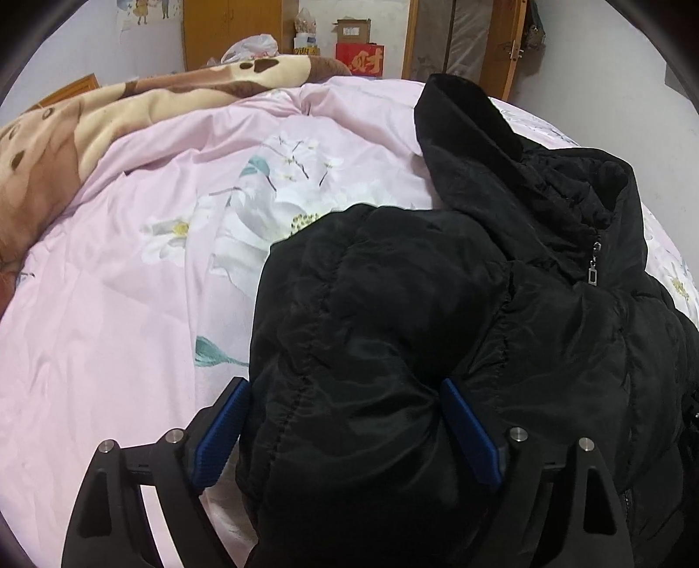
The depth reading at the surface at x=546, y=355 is 0.10m.
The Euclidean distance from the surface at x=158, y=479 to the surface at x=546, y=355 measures 0.16m.
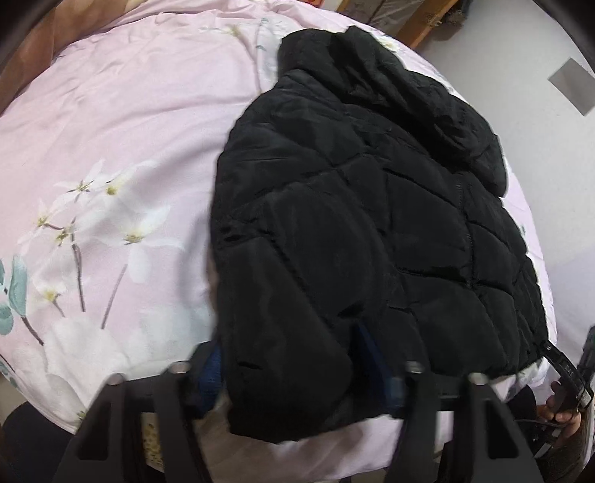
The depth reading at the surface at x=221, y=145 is 0.19m.
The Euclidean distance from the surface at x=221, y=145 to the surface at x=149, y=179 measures 0.07m.
